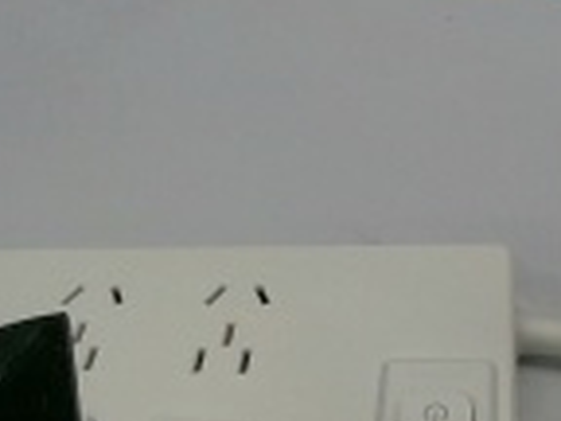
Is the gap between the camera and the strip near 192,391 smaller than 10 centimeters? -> Nope.
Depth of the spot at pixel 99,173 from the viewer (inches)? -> 13.3
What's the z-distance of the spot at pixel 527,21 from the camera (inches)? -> 14.3
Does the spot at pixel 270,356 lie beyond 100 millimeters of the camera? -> Yep.
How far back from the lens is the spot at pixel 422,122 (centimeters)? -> 32.5
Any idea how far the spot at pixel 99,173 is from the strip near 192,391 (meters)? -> 0.141
